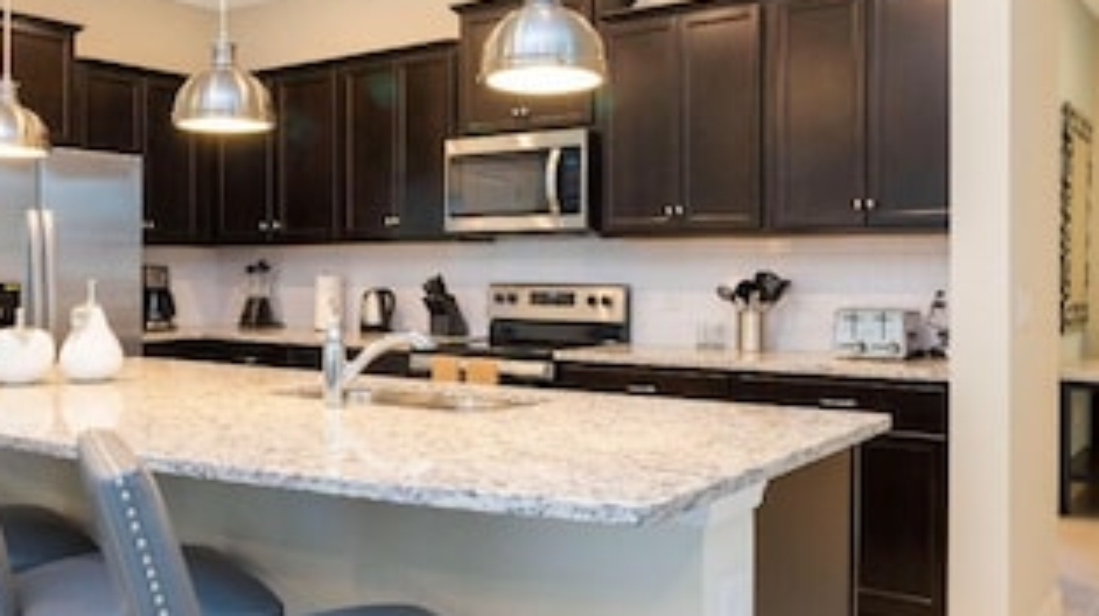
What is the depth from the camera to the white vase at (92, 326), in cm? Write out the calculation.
Opposite edges: (86, 280), (122, 369)
Physical size across the line of sight ~ 26.5 cm
Size in pixels = sqrt((122 - 86)**2 + (369 - 280)**2) = 96 px
Focal length ~ 1100 px
Depth = focal length * physical size / size in pixels = 1100 * 26.5 / 96 = 303.6 cm
